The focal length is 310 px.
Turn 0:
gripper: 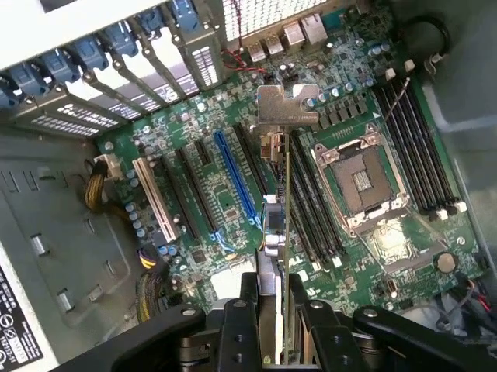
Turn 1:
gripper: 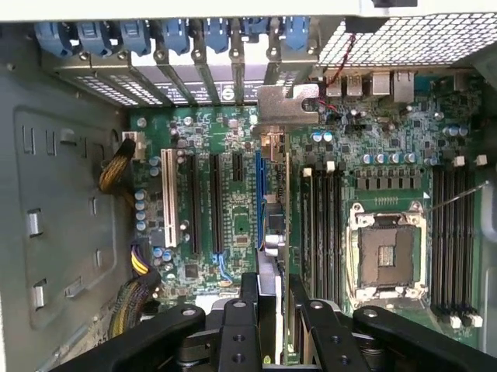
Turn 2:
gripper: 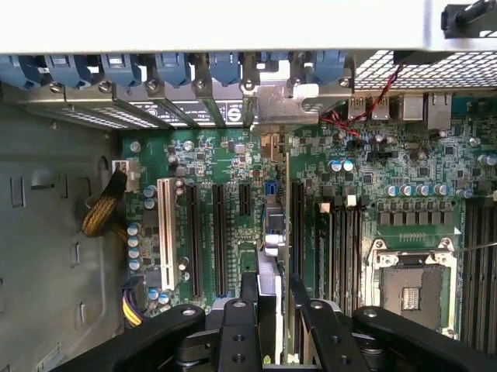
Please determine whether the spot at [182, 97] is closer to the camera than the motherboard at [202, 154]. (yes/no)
yes
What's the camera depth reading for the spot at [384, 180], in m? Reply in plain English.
The camera is 0.244 m from the spot at [384, 180].
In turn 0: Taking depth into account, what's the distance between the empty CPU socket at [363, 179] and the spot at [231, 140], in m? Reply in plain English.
It's about 0.139 m.
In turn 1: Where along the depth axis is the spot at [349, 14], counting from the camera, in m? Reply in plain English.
Estimated at 0.123 m.
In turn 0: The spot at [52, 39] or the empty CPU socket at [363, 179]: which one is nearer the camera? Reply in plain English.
The closer one is the spot at [52, 39].
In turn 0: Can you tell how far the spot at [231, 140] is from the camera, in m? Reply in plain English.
Maybe 0.304 m.
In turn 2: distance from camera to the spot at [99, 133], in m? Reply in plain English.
Close to 0.216 m.
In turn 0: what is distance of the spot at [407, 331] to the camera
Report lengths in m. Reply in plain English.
About 0.090 m.
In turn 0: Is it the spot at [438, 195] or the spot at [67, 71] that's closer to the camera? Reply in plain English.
The spot at [67, 71] sits closer.
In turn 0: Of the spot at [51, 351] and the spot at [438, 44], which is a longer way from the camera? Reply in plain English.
I'd go with the spot at [438, 44].
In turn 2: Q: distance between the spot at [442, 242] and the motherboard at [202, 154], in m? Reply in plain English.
About 0.208 m, straight-line.
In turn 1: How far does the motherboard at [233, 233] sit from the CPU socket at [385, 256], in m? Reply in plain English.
Approximately 0.143 m.
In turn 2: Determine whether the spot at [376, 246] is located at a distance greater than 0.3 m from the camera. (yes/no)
no
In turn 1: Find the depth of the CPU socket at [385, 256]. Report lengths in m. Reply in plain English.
It's 0.284 m away.
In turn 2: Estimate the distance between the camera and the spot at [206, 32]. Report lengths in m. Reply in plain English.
I'd say 0.086 m.
